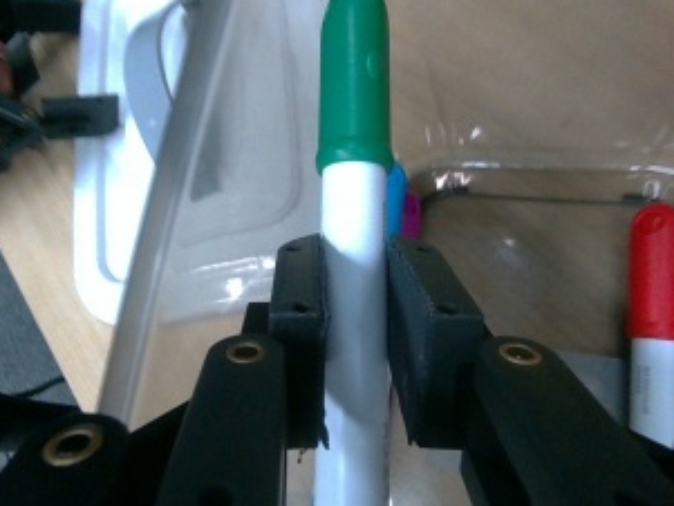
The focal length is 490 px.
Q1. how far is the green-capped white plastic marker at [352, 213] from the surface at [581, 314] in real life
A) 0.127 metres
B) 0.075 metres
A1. A

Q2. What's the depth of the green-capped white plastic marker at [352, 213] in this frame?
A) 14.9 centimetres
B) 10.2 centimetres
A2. B

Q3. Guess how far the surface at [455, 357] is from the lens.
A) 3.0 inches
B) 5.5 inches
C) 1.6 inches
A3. A

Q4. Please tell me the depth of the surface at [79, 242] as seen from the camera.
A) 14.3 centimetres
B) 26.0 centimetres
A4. B

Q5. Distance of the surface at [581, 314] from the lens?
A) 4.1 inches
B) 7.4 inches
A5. B

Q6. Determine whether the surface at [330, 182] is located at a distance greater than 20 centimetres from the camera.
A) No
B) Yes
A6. A

